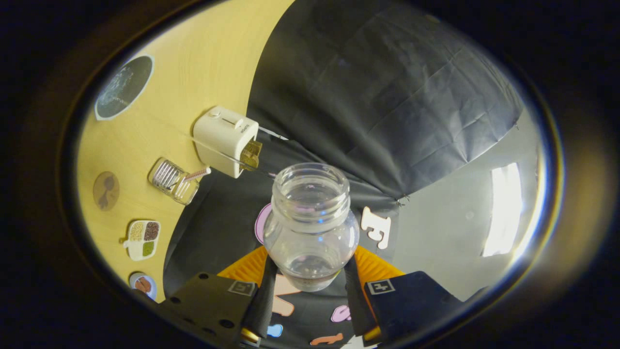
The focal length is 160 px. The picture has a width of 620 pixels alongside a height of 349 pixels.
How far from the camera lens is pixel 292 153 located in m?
1.01

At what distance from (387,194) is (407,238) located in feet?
1.60

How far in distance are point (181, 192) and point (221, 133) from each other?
0.19 m

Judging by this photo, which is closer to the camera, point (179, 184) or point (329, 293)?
point (179, 184)

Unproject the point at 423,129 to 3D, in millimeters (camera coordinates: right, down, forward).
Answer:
(583, -312, 653)

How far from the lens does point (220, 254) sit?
53.6 cm

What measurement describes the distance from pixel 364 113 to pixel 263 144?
622 millimetres

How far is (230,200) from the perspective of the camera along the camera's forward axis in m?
0.69

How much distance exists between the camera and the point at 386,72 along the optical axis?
1.440 ft

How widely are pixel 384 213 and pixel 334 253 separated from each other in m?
1.18

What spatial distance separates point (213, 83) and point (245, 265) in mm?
462

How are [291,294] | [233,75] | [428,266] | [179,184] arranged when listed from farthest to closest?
[428,266] → [291,294] → [233,75] → [179,184]

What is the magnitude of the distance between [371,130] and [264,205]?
28.15 inches

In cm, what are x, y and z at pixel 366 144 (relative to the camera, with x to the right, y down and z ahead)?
(30.6, -24.2, 86.6)

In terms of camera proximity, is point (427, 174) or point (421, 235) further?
point (421, 235)

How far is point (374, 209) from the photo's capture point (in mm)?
1085

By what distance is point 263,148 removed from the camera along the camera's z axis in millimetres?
921

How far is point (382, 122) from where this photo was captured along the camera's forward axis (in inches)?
27.87

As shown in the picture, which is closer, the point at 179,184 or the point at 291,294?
the point at 179,184

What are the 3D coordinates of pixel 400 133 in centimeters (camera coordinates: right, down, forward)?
(47.0, -29.2, 73.6)

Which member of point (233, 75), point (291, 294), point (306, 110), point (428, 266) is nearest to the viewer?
point (233, 75)

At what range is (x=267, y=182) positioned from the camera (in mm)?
829

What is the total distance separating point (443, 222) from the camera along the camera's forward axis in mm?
941
